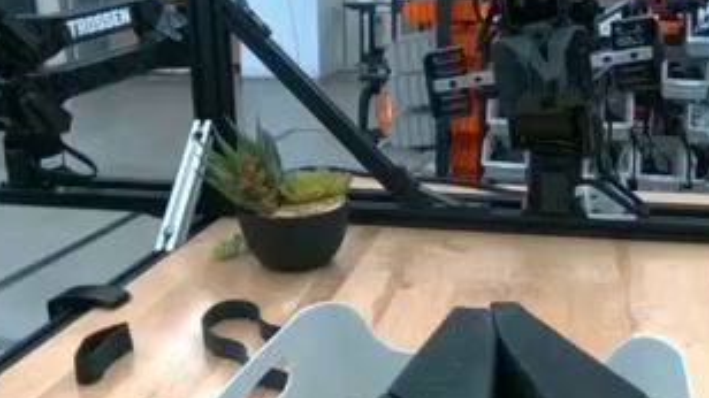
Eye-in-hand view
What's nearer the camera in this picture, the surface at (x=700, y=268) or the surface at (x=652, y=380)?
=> The surface at (x=652, y=380)
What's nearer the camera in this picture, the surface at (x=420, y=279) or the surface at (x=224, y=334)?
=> The surface at (x=224, y=334)
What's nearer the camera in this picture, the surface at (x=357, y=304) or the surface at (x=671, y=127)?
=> The surface at (x=357, y=304)
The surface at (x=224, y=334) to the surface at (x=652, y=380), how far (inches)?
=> 12.4 in
